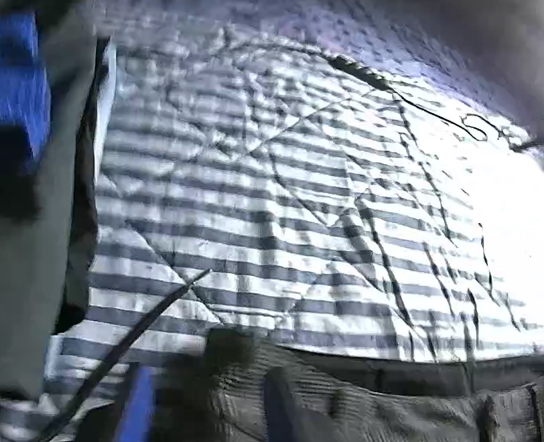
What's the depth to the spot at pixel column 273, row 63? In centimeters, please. Approximately 39.0 centimeters.
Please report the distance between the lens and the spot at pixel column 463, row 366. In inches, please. Approximately 9.8 inches.
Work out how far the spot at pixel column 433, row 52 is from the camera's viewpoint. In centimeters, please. Approximately 61.7 centimeters.
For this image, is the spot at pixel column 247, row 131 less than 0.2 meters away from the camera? Nope.
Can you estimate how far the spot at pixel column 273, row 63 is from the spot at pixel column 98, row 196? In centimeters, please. Approximately 23.9 centimeters.
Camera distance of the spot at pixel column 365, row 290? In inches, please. Approximately 10.1 inches.
